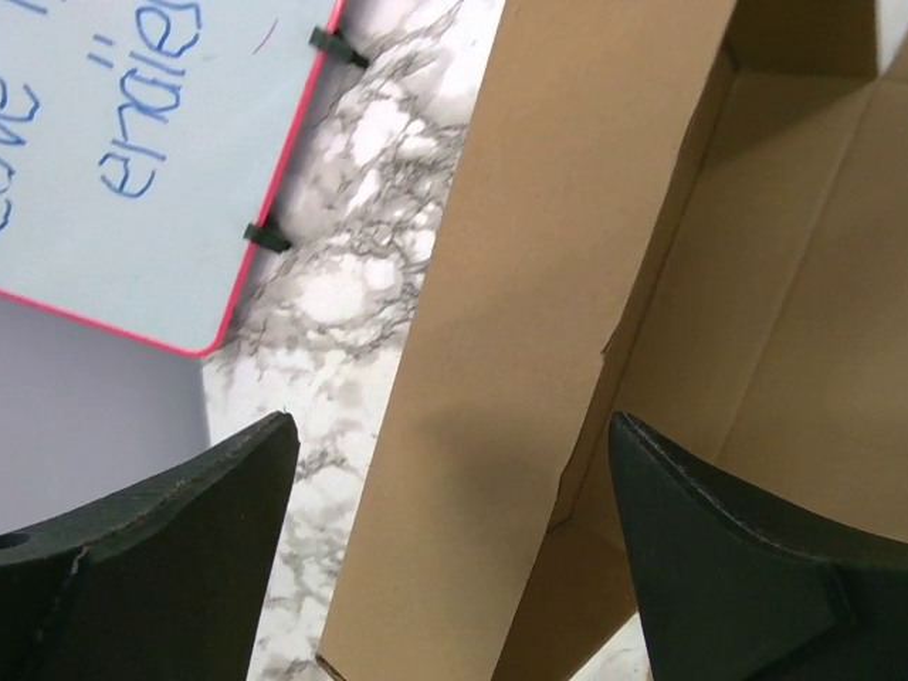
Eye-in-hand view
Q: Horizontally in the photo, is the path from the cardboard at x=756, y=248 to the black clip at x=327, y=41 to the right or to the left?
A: left
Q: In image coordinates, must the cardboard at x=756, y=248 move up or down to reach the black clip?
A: up
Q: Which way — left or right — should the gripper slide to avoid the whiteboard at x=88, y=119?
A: right
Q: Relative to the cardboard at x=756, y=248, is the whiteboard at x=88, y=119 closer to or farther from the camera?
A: farther
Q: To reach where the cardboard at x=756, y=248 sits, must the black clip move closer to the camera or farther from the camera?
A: closer
